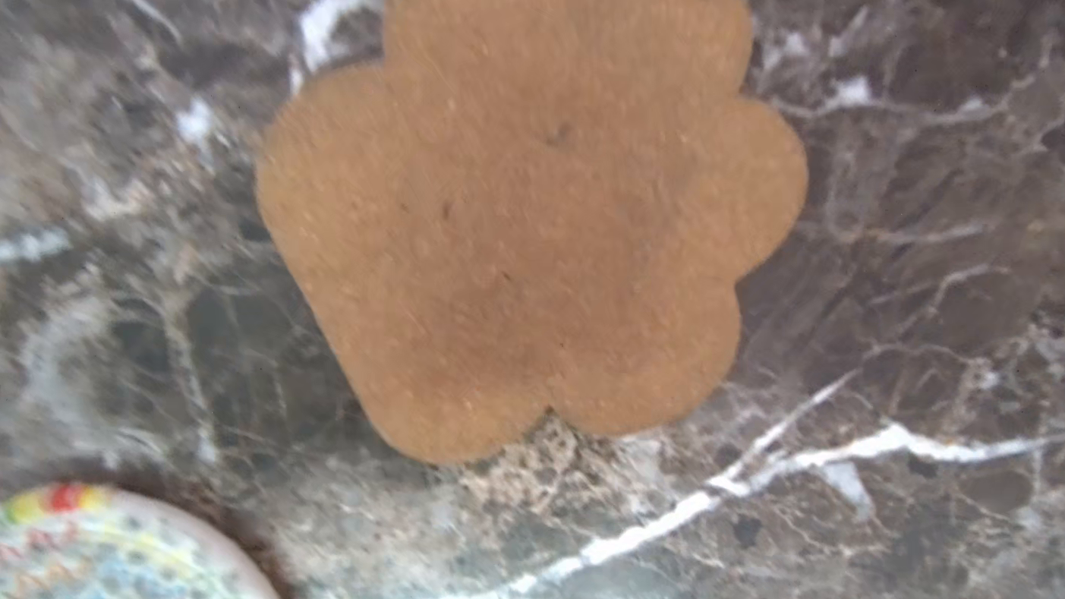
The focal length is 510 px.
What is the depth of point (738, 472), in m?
0.137
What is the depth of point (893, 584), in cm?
14.4
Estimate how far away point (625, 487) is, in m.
0.136
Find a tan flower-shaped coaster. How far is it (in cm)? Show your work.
Position in the image: (527, 192)
Edge pixels: (294, 276), (742, 98)
Span in pixels = sqrt((742 - 294)^2 + (276 - 98)^2) = 482 px
True span ≈ 11.4 cm
Distance from the camera = focal length * true span / span in pixels = 510 * 11.4 / 482 = 12.1 cm
